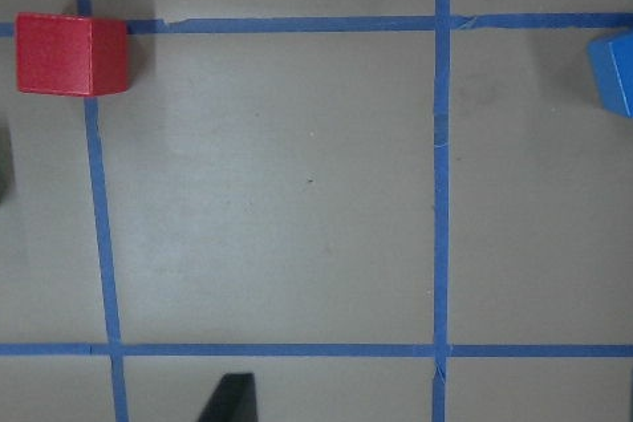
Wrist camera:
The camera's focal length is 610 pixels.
robot gripper, reach the red block @ (68,55): which vertical image direction? Format: JSON -> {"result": "up"}
The red block @ (68,55) must be brought in line with the gripper. Does it move left or right in the image? Format: JSON -> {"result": "right"}
Picture the gripper moving 400mm forward the way it points: would its fingertips end up short of the red block @ (68,55)? Format: JSON -> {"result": false}
